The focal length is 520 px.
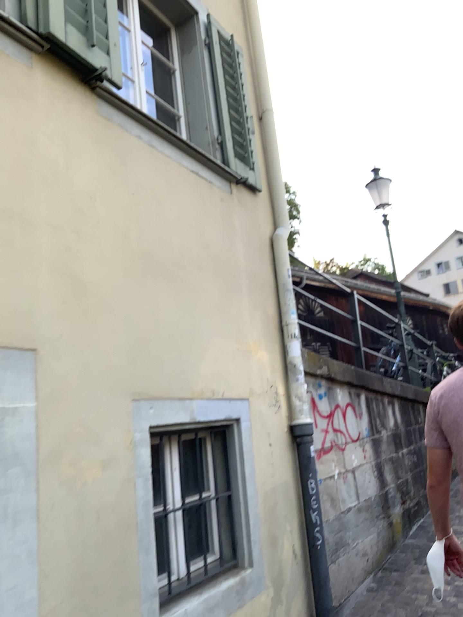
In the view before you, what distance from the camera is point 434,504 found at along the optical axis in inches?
80.4

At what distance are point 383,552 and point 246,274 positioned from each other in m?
3.08

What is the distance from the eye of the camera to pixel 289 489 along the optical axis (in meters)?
3.22

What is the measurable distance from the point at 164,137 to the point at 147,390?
1389mm

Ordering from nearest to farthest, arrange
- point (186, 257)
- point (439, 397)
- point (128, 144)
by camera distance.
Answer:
point (439, 397), point (128, 144), point (186, 257)

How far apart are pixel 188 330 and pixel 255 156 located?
1.67 m

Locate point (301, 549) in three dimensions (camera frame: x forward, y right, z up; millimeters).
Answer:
(3232, 430, -1515)

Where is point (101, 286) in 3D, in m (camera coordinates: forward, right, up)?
(2.20, -0.56, 0.08)

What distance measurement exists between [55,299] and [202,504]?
1.45m

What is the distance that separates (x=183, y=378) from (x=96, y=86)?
4.73ft

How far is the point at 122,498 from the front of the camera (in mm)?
2070

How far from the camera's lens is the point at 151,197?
8.72 ft

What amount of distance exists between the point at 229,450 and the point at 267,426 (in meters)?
0.35

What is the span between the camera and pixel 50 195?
2049 mm

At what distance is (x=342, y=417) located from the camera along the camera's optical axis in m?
4.43

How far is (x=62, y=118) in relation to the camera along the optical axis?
2.20 metres

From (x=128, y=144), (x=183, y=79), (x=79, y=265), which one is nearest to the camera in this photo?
(x=79, y=265)

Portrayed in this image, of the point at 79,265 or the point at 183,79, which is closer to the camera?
the point at 79,265

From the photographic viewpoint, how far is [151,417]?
2.37 meters

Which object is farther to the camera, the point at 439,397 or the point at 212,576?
the point at 212,576

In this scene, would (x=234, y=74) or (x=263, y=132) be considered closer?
(x=234, y=74)

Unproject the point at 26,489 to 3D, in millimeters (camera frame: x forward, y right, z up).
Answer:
(1707, -678, -602)

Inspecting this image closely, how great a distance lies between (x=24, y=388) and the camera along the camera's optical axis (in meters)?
1.76
